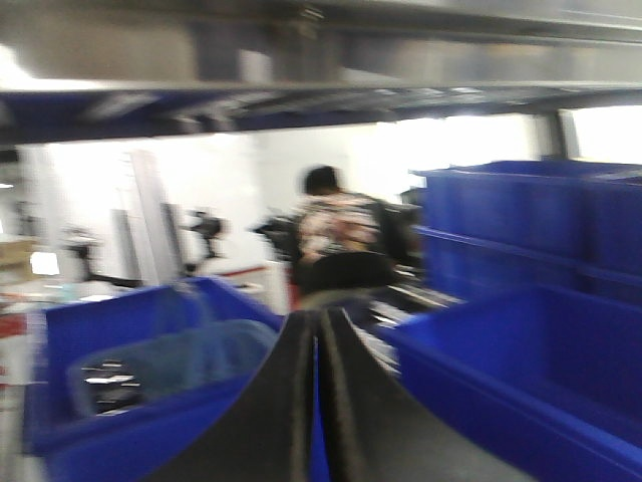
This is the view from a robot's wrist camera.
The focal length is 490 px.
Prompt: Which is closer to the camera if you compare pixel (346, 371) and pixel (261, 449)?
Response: pixel (261, 449)

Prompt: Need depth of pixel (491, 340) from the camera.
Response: 83.1 centimeters

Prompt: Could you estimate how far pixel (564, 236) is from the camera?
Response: 99.3 centimeters

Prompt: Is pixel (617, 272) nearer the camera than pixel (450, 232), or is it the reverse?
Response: pixel (617, 272)

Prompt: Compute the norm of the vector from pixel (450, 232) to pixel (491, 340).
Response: 46.5 centimeters

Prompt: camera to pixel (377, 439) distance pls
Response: 6.8 centimeters

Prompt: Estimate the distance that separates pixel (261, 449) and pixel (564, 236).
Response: 105.7 centimeters

